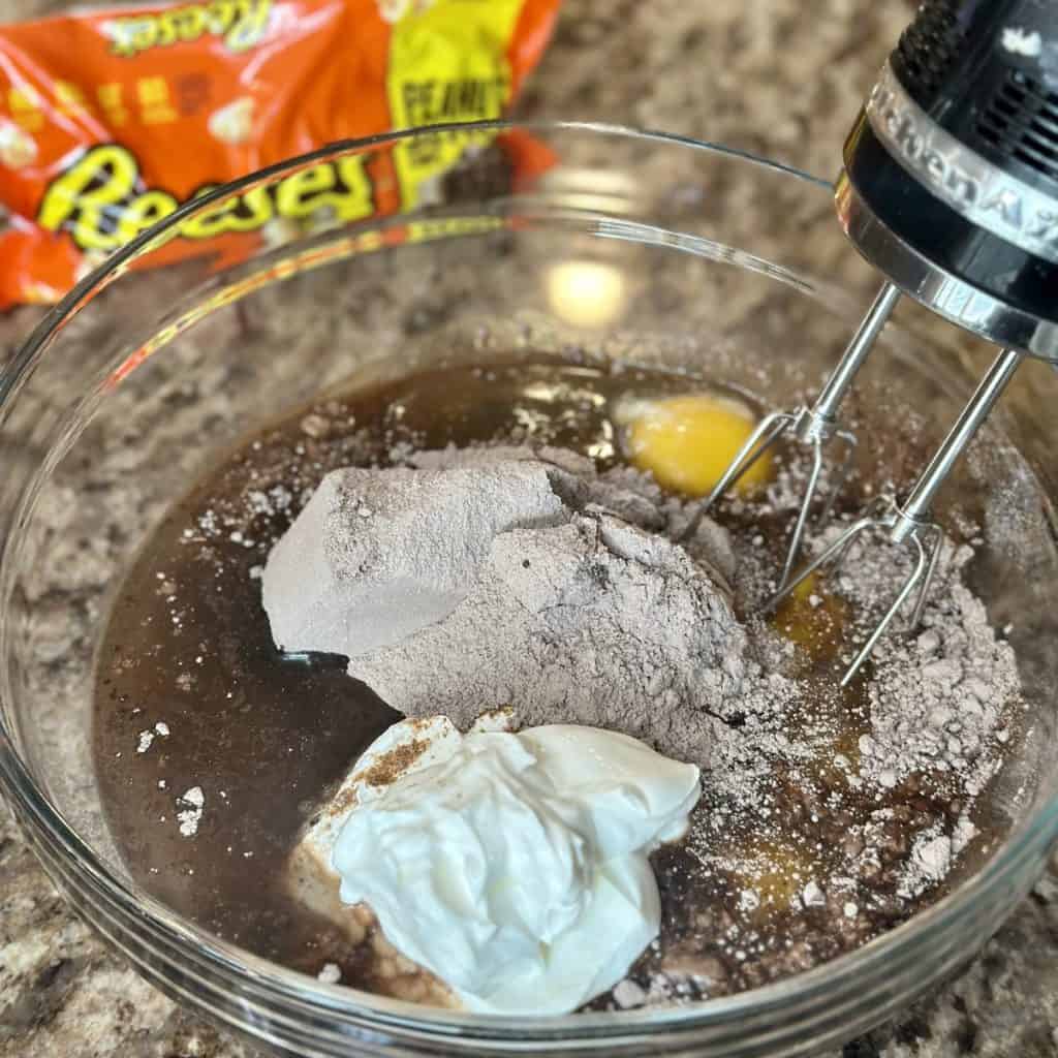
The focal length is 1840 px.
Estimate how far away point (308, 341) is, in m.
0.583
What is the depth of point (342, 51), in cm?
58.8
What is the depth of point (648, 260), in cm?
59.6
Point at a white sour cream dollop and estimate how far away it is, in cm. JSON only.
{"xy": [516, 857], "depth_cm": 40.4}
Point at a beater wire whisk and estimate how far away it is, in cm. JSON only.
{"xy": [913, 511], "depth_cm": 45.8}
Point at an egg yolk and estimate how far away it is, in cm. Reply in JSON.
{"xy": [693, 442], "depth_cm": 53.2}
